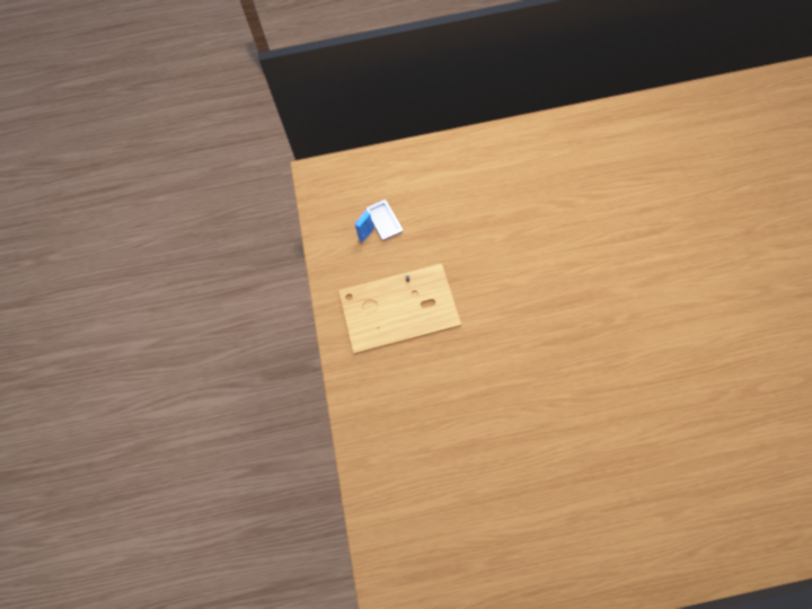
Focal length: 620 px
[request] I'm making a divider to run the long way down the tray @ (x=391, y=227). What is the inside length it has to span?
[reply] 2.7 in
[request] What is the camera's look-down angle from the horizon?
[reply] 66 degrees
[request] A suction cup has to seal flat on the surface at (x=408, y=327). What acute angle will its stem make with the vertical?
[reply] 0 degrees
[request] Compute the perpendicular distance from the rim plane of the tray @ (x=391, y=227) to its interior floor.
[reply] 0.3 in
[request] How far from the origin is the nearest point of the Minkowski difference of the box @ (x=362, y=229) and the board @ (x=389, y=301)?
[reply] 3.5 in
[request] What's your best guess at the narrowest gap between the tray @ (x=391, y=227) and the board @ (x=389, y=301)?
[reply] 3.1 in
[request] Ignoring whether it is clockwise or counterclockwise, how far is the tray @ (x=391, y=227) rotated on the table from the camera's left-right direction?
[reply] 64 degrees
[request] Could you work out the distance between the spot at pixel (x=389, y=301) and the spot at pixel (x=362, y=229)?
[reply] 5.8 in
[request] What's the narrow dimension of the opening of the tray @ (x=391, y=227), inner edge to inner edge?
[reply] 1.3 in
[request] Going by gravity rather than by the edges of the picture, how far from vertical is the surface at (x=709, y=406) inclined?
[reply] 90 degrees
